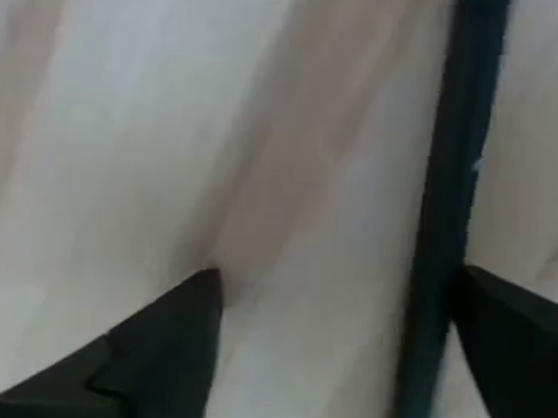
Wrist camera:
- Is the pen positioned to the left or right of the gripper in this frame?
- Right, as far as I can tell.
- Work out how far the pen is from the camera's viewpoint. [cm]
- I'd estimate 7.8 centimeters.
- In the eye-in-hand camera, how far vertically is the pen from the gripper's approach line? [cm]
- You need 2.7 centimeters up.
